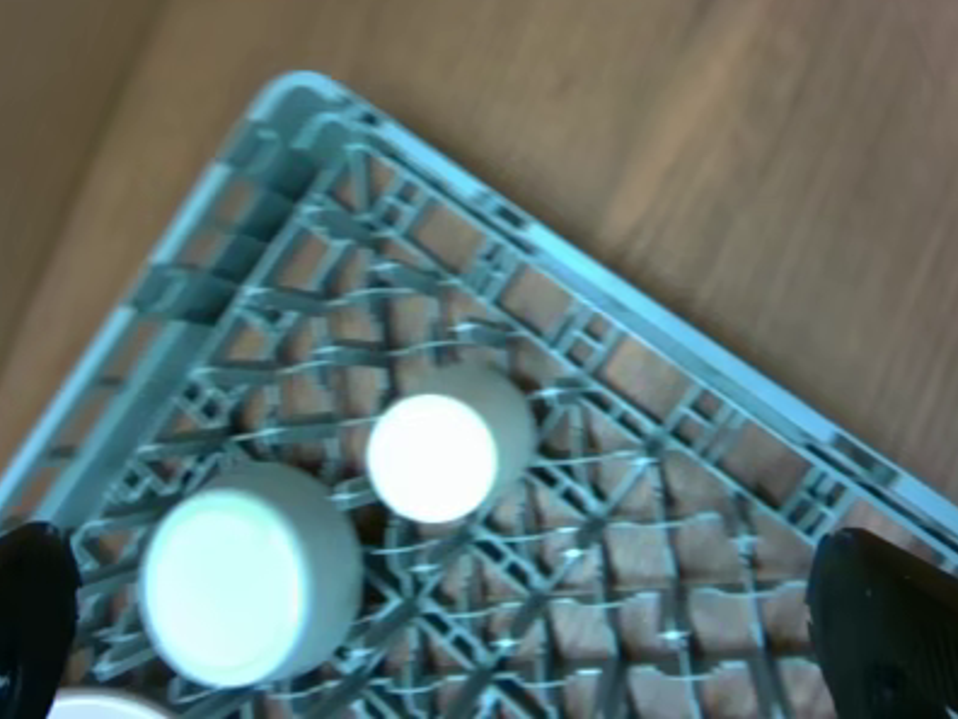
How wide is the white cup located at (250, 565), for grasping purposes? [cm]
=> I'd put it at 11.6 cm.
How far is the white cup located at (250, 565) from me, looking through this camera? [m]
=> Around 0.397 m.
